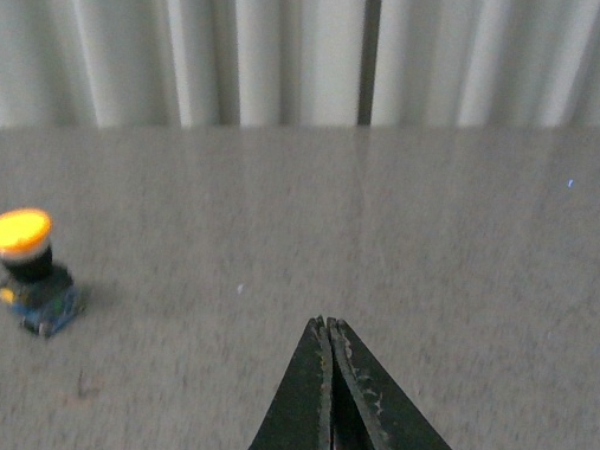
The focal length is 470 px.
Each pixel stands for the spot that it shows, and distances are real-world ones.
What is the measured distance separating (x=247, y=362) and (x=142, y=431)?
7.1cm

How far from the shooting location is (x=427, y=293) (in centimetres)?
34.7

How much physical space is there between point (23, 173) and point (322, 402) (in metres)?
0.541

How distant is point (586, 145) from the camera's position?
0.587m

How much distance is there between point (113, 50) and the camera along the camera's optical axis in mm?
601

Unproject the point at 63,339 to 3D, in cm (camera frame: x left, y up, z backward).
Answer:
(15.5, -7.5, -29.8)

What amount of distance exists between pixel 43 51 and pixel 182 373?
1.779ft

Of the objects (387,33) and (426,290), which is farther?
(387,33)

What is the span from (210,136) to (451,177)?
11.59 inches

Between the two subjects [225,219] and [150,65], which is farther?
[150,65]

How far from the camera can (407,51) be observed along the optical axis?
0.613 meters

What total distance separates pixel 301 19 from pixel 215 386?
496mm

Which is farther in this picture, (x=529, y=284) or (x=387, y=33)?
(x=387, y=33)

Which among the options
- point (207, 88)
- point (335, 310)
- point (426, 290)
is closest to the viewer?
point (335, 310)

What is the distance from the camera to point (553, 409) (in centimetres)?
26.5

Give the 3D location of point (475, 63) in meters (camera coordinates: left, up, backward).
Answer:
(-0.227, 0.210, -0.624)

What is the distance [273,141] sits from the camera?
586 millimetres

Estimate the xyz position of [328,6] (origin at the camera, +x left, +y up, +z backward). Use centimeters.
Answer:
(-3.5, 27.0, -58.3)

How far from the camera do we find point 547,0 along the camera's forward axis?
0.601 m

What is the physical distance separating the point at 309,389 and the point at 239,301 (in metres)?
0.263

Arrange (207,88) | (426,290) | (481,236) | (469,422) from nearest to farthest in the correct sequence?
(469,422)
(426,290)
(481,236)
(207,88)

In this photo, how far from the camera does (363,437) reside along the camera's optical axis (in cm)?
7.0

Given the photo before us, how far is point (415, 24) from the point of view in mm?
600
